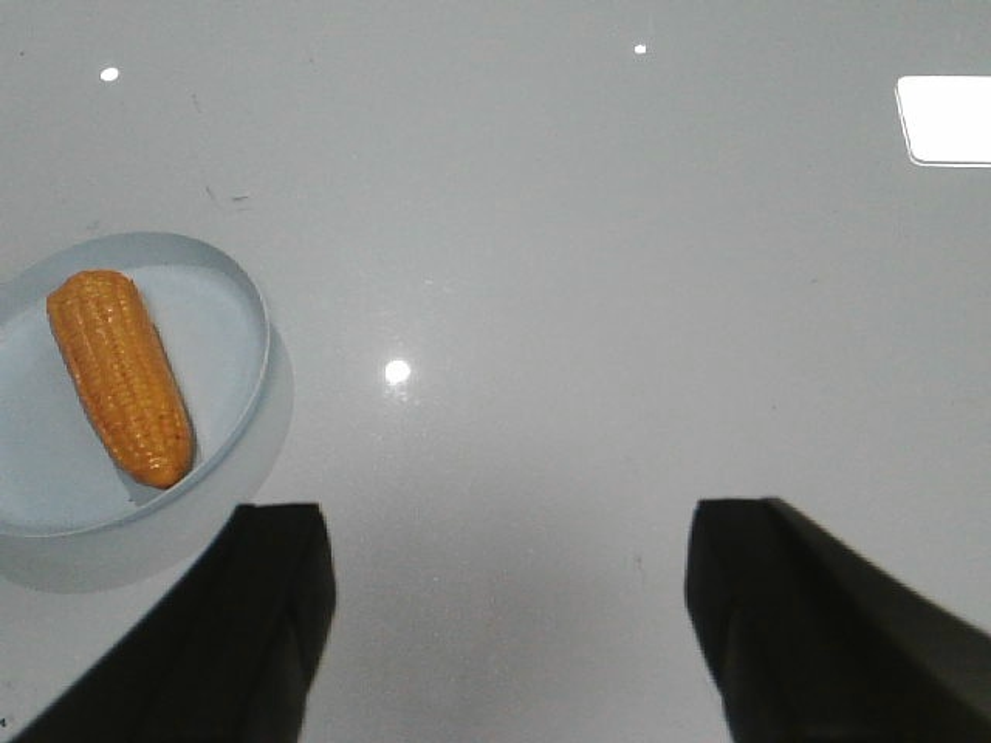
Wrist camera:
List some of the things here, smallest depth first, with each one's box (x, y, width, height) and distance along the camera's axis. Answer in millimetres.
1. orange corn cob: [46, 269, 148, 219]; 386 mm
2. light blue plate: [0, 232, 271, 305]; 393 mm

